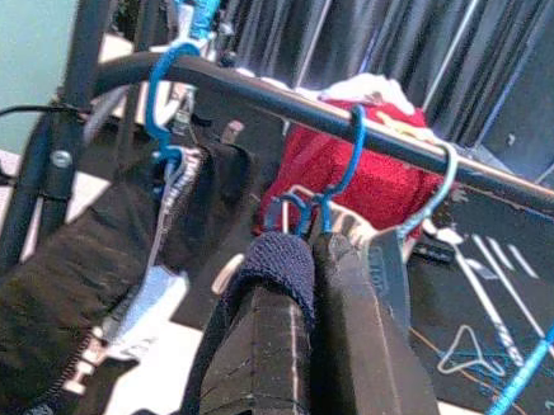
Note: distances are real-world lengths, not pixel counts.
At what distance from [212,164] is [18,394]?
0.632 feet

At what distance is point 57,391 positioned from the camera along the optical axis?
286 millimetres

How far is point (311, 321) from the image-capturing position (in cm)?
7.7

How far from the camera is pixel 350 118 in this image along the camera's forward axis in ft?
1.175

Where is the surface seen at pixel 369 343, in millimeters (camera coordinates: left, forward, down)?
(-12, 71, 18)

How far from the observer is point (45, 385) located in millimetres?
282

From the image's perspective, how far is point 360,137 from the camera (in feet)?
1.148

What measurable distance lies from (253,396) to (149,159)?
0.293m

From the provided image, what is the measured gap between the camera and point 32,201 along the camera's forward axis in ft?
1.037

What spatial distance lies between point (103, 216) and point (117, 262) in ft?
0.100

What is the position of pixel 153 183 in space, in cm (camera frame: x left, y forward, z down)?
(8.2, 33.8, -1.6)

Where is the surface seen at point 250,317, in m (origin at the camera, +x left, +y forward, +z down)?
(0.004, 0.074, 0.016)

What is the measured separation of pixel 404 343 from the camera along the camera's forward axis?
75mm

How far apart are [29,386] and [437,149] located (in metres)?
0.307

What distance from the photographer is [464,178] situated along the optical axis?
0.393m

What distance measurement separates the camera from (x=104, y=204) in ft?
1.042

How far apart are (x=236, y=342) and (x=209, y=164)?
12.13 inches
